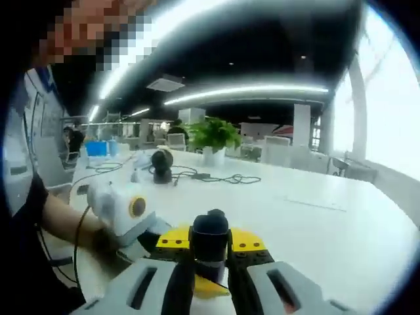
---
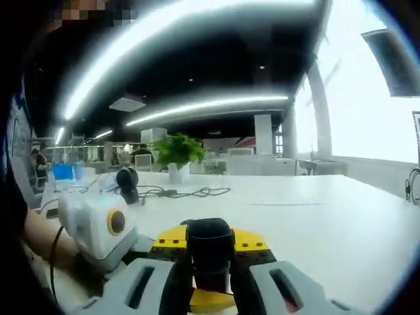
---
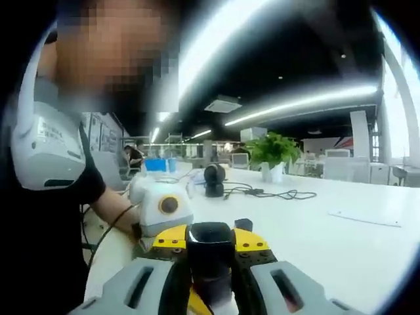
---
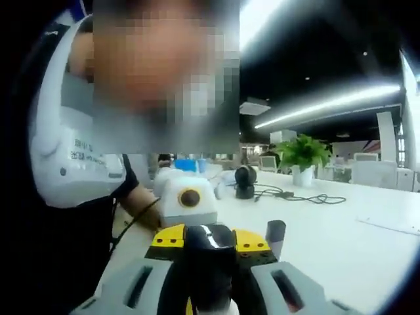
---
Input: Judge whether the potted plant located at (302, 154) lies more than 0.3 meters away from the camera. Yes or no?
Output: Yes
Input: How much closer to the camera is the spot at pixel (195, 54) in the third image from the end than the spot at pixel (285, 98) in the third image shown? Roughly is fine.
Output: 1.4 meters
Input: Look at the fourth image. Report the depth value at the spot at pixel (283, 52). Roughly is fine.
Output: Approx. 1.6 meters
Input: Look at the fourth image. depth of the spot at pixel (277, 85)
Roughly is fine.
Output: Approx. 2.7 meters
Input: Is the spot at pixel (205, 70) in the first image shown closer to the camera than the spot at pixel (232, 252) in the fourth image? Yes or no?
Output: No
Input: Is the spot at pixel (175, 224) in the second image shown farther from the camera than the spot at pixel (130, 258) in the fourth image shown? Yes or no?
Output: Yes
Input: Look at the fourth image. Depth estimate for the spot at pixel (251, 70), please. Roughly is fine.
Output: Approx. 2.4 meters
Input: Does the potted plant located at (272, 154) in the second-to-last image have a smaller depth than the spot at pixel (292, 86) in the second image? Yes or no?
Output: Yes
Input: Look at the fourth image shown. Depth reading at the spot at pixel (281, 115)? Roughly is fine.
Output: Approx. 4.0 meters
